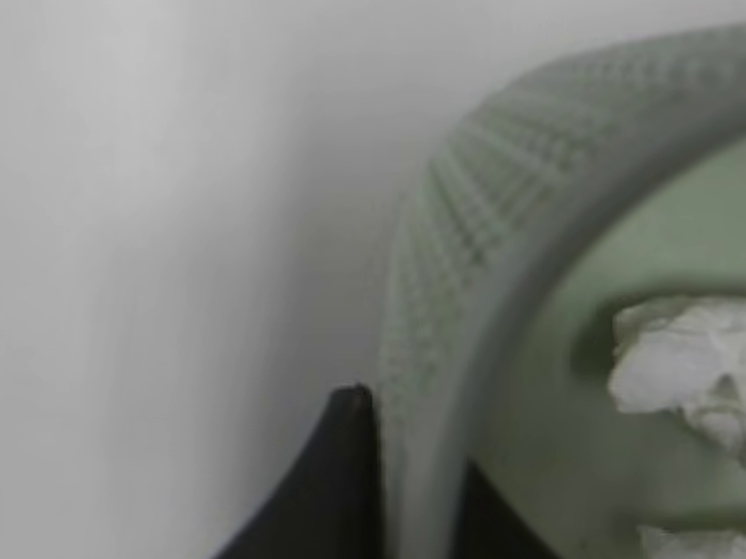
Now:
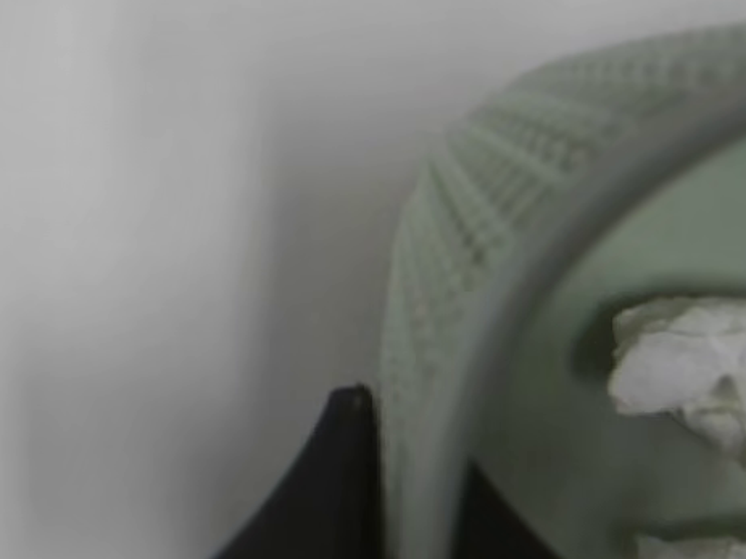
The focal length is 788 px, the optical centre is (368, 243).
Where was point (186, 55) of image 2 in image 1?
out of view
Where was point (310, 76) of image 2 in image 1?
out of view
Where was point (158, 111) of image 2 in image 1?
out of view
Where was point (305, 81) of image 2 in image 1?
out of view
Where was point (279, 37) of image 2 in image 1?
out of view
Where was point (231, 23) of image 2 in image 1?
out of view
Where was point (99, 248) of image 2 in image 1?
out of view
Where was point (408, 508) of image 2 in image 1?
on the gripper
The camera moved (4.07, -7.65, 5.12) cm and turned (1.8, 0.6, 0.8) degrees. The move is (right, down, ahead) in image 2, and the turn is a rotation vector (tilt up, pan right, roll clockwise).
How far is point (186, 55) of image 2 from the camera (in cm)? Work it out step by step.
Match in image 1: out of view, so can't triangulate
Depth by eye ≈ 15.6 cm
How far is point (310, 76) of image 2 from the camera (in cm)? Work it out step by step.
Match in image 1: out of view, so can't triangulate
Depth by eye ≈ 15.8 cm
